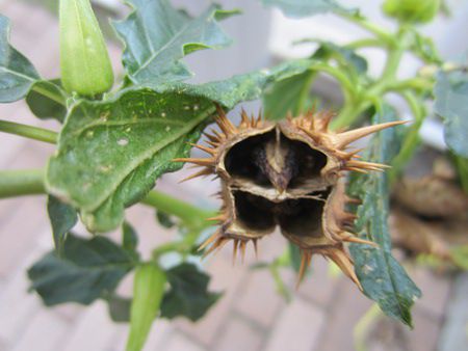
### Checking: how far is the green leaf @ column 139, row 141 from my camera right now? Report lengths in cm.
16.3

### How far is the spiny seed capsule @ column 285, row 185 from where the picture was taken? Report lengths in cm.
16.1

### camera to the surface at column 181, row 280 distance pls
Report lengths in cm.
23.3

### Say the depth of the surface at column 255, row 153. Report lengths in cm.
16.9

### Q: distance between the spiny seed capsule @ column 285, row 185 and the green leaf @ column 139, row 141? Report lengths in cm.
3.5

